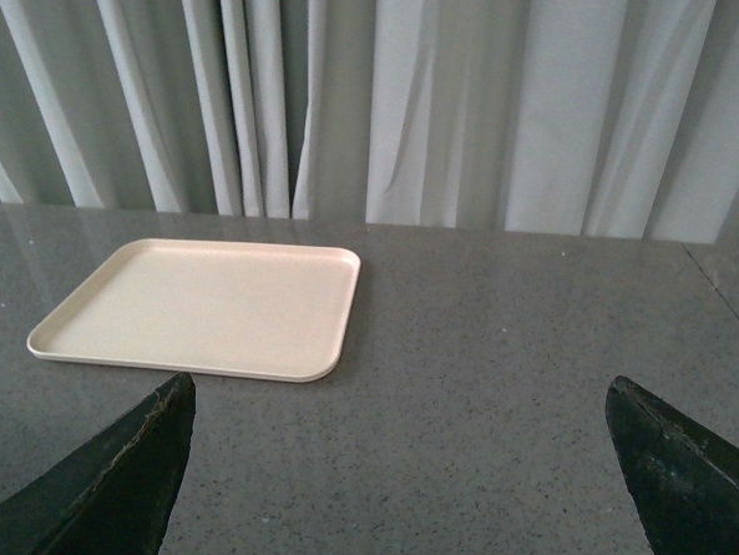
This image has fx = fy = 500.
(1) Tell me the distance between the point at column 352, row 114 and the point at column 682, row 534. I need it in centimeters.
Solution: 60.5 cm.
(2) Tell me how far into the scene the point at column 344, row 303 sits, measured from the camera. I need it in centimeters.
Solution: 53.5 cm.
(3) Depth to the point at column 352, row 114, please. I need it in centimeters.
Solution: 62.8 cm.
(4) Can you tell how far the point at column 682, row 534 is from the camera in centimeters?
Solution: 8.0 cm.
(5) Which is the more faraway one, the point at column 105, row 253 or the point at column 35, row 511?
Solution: The point at column 105, row 253.
